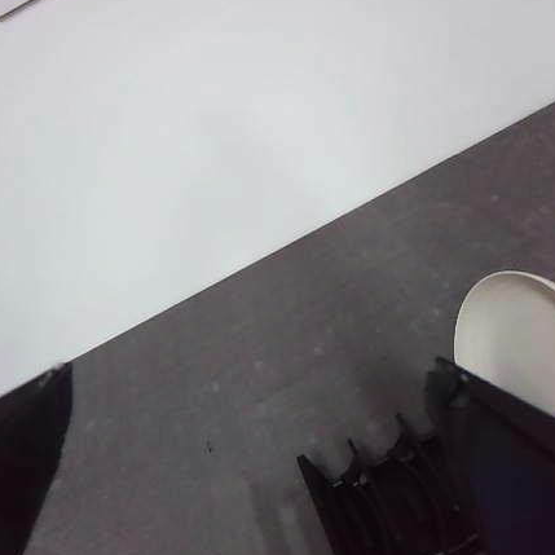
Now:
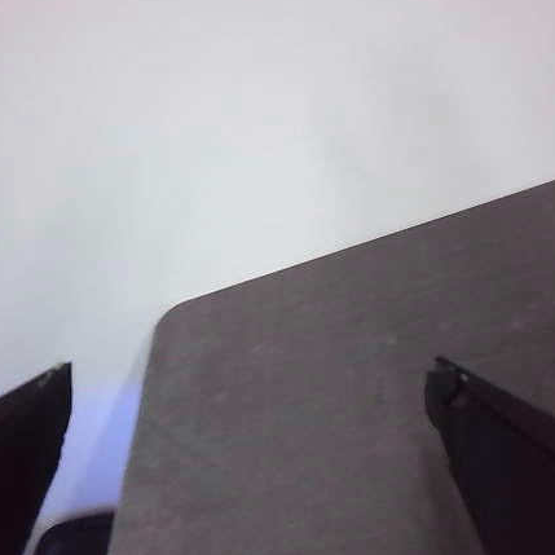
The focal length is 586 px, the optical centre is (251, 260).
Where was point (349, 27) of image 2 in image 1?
[128, 107]
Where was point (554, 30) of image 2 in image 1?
[303, 96]
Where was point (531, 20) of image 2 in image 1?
[282, 89]
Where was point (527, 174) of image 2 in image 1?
[310, 217]
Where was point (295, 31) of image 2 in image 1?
[77, 115]
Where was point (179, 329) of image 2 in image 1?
hidden
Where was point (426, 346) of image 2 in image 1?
[246, 386]
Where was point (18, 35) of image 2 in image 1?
out of view
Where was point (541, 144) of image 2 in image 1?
[315, 191]
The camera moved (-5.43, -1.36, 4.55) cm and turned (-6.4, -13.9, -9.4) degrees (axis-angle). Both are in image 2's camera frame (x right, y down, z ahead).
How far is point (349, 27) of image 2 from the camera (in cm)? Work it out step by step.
In image 1: (128, 107)
Lens distortion: small
With the camera's turn undone = (128, 107) rotated by (6.4, 13.9, 9.4) degrees = (302, 31)
Shift in x = 302 - 349 = -47 px
Pixels from centre = 302 - 251 = 51 px
Depth = (focal length * move right - pixels from centre * move ahead) / shift = (586 * (-5.43) - 51 * 4.55) / (-47) = (-3181.98 - 232.05) / (-47) = -3414.03 / (-47) = 72.6 cm
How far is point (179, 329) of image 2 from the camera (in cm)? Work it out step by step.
In image 1: hidden, so can't triangulate
Depth by eye ≈ 95.8 cm
